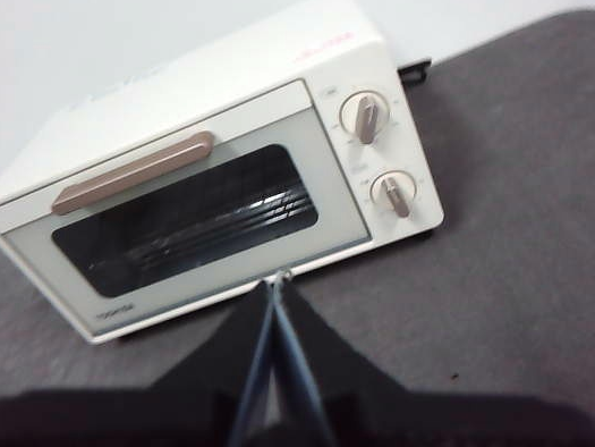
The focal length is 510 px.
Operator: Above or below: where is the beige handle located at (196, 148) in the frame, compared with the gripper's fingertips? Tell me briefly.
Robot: In the frame, the beige handle located at (196, 148) is above the gripper's fingertips.
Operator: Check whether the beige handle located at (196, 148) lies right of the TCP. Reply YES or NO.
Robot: NO.
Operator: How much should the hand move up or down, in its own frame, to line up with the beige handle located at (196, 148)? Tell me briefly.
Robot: Move the gripper 3.0 cm down.
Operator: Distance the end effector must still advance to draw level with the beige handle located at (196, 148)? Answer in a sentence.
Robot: The beige handle located at (196, 148) lies ahead of the gripper tips, along the gripper axis, by 23.7 cm.
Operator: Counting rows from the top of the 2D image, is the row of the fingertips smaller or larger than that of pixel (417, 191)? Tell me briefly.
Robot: The row number is larger for the fingertips.
